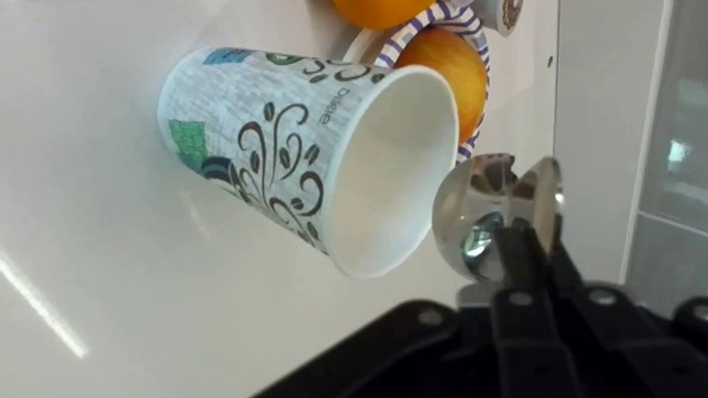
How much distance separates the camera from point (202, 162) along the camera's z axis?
0.28 meters

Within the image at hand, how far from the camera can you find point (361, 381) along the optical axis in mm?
101

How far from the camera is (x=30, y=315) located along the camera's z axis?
0.27m

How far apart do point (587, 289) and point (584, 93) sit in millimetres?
550

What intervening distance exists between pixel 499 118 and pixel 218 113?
14.38 inches

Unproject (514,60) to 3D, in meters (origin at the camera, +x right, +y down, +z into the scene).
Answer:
(0.142, -0.122, 0.558)

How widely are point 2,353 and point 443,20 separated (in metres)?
0.29

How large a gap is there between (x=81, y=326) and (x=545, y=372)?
0.25 metres

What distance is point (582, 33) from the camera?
1.950ft

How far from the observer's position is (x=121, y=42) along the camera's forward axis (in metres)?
0.27

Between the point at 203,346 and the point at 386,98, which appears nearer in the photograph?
the point at 386,98

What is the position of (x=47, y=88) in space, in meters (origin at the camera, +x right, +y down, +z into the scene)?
(-0.112, -0.041, 0.250)

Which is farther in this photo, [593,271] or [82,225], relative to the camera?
[593,271]

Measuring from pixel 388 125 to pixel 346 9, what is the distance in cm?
9.3

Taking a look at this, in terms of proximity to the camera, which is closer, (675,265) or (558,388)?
(558,388)

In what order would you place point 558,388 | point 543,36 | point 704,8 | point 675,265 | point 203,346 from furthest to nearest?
point 675,265 → point 543,36 → point 704,8 → point 203,346 → point 558,388

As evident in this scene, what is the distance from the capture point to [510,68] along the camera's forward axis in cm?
55.7

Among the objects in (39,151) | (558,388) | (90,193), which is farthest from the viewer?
(90,193)

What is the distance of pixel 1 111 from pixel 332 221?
12.4 cm

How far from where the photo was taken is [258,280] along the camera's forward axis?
1.250ft

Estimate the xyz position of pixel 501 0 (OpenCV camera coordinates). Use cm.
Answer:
(9.6, -12.9, 40.9)

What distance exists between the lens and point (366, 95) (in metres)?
0.22

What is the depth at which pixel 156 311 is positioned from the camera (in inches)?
12.89
